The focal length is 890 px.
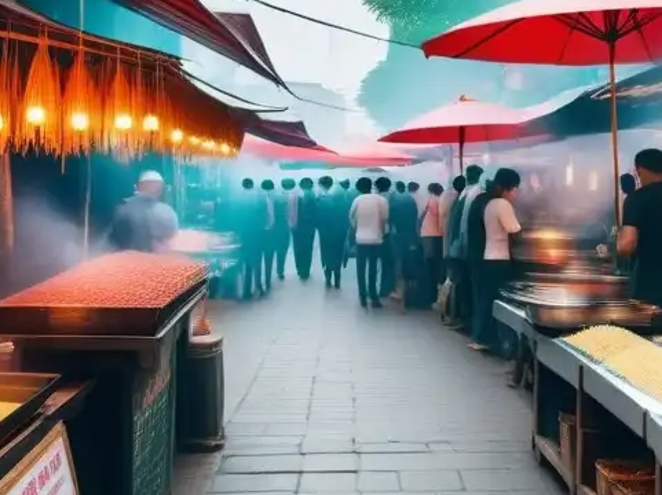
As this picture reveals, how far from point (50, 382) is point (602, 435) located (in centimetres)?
327

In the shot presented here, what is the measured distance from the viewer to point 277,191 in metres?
18.9

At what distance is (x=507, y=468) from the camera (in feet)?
20.9

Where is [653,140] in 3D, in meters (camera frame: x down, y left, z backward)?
(-2.24, -6.75, -17.95)

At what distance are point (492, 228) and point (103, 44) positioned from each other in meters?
6.01

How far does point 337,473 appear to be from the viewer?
20.8 feet

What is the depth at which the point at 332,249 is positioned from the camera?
58.8 feet

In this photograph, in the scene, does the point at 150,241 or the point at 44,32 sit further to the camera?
the point at 150,241

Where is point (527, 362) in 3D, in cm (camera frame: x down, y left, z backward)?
(120, -206, -916)

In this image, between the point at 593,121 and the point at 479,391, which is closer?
the point at 479,391

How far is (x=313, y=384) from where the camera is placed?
9293mm

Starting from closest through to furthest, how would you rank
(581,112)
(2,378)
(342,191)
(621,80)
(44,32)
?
1. (2,378)
2. (44,32)
3. (621,80)
4. (581,112)
5. (342,191)

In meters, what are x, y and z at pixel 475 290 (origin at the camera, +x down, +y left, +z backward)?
(0.55, -1.85, -11.21)

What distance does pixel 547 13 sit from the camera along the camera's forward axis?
556cm

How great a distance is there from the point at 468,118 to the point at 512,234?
1.87 m

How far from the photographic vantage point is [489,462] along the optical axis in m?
6.50

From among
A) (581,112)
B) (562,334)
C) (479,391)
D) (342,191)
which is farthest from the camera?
(342,191)

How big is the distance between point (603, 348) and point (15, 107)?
363 centimetres

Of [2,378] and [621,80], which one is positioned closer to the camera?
[2,378]

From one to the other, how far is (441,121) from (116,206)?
4.25m

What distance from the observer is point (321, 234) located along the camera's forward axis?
1782 centimetres

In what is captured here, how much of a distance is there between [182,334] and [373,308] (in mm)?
8736

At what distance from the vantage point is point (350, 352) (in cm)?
1109
